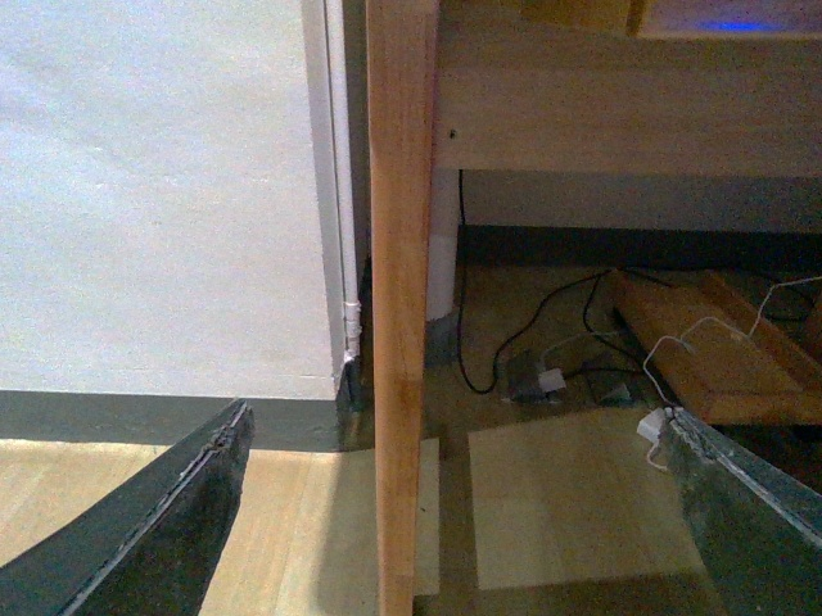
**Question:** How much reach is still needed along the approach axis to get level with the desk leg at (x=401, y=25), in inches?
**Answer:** 8.8 in

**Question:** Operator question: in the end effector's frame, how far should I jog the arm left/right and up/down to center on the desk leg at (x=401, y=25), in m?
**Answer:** 0.013 m to the left, 0.068 m up

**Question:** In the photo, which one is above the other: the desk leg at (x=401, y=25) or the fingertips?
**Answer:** the desk leg at (x=401, y=25)

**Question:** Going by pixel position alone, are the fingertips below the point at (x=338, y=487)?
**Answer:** no

